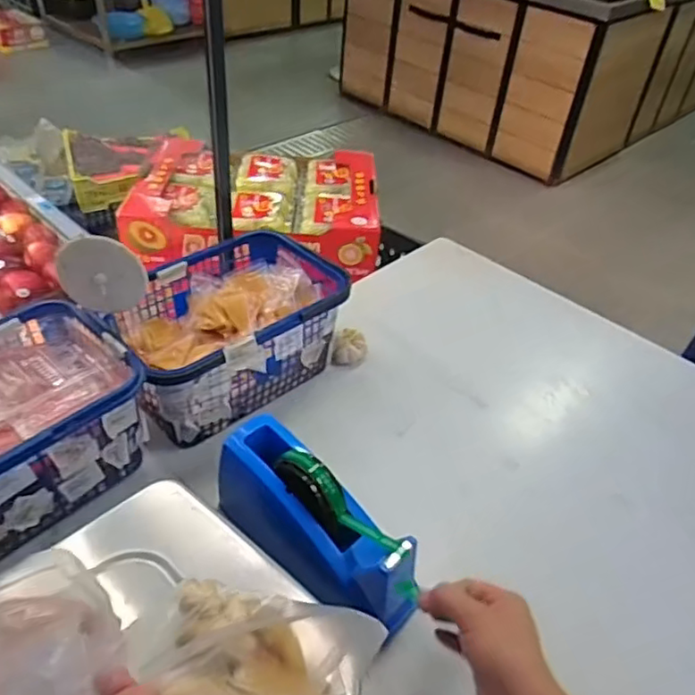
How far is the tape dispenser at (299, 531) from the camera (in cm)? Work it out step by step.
Opposite edges: (223, 443), (414, 610)
Real size ≈ 23.3 cm
Size in the image = √((414 − 223)² + (610 − 443)²) = 254 px
Focal length ≈ 620 px
Depth = focal length × real size ÷ size in the image = 620 × 23.3 ÷ 254 = 56.9 cm
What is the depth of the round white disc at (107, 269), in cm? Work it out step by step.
Opposite edges: (56, 274), (146, 274)
Real size ≈ 8.9 cm
Size in the image = 146 − 56 = 90 px
Depth = focal length × real size ÷ size in the image = 620 × 8.9 ÷ 90 = 61.3 cm
